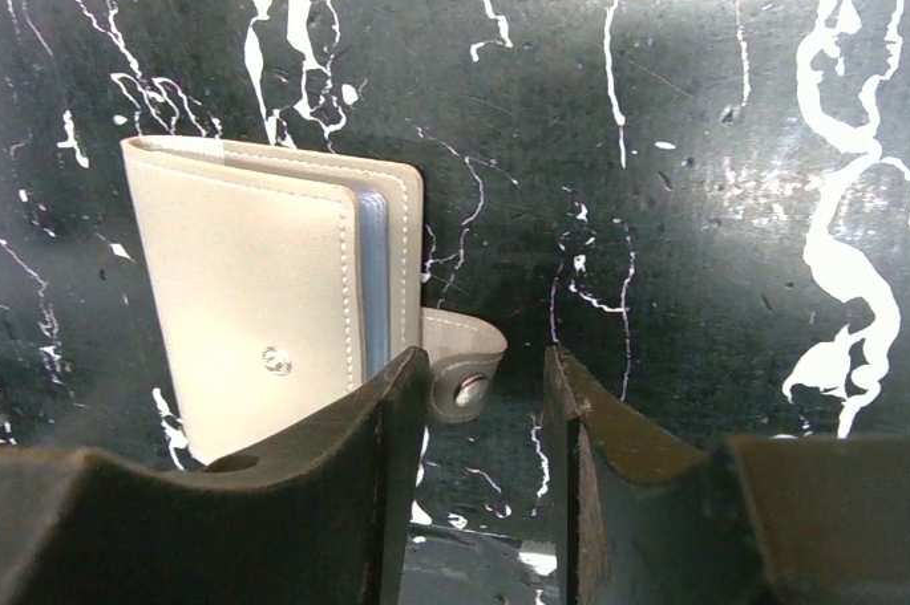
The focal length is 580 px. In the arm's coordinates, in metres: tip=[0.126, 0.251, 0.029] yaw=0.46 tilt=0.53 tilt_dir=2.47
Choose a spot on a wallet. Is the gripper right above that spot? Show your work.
Wallet: at (278, 226)
Going straight down, the gripper lands at: (497, 333)
Gap right in the image ≈ -0.048 m
Gap up in the image ≈ 0.035 m
Image right, in the arm's axes = (cos(yaw), sin(yaw)) = (cos(0.46), sin(0.46)) = (0.896, 0.444)
Image up, in the arm's axes = (-sin(yaw), cos(yaw)) = (-0.444, 0.896)
Move = gap right × image right + gap up × image up = -0.048 × (0.896, 0.444) + 0.035 × (-0.444, 0.896) = (-0.059, 0.010) m
Goal = tip + move = (0.126, 0.251) + (-0.059, 0.010) = (0.067, 0.261) m
Distance to move = √((-0.059)² + 0.010²) = 0.060 m
Lined up (within 0.02 m)? 0.060 ≥ 0.02, so no
